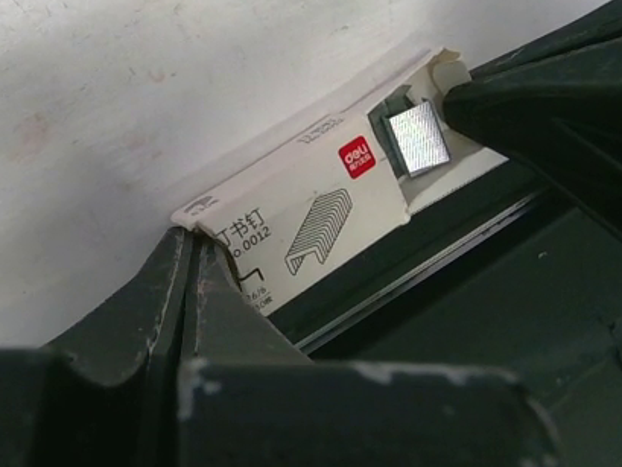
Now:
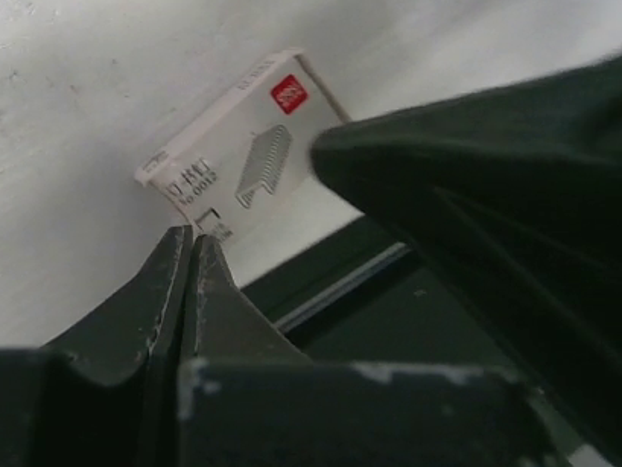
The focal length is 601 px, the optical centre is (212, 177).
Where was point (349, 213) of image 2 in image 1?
[492, 161]
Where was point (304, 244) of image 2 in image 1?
[450, 189]
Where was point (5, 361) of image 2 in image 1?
on the gripper
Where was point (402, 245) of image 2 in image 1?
[528, 204]
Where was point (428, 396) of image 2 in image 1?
on the gripper
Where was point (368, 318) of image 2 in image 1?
[497, 277]
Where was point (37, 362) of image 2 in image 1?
on the gripper
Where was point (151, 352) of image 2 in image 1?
on the gripper
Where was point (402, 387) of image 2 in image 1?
on the gripper
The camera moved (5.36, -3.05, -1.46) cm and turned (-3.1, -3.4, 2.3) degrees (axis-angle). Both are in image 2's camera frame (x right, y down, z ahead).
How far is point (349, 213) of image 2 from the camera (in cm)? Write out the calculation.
In image 1: (492, 161)
Lens distortion: small
With the camera's turn undone = (492, 161) rotated by (3.1, 3.4, -2.3) degrees = (536, 115)
Shift in x = 536 − 349 = 187 px
Pixels from centre = 536 − 212 = 324 px
Depth = (focal length × move right − pixels from centre × move ahead) / shift = (601 × 5.36 − 324 × (-1.46)) / 187 = (3221.36 − (-473.04)) / 187 = 3694.4 / 187 = 19.8 cm
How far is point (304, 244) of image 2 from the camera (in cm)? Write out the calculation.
In image 1: (450, 189)
Lens distortion: small
With the camera's turn undone = (450, 189) rotated by (3.1, 3.4, -2.3) degrees = (492, 146)
Shift in x = 492 − 304 = 188 px
Pixels from centre = 492 − 212 = 280 px
Depth = (focal length × move right − pixels from centre × move ahead) / shift = (601 × 5.36 − 280 × (-1.46)) / 188 = (3221.36 − (-408.8)) / 188 = 3630.16 / 188 = 19.3 cm
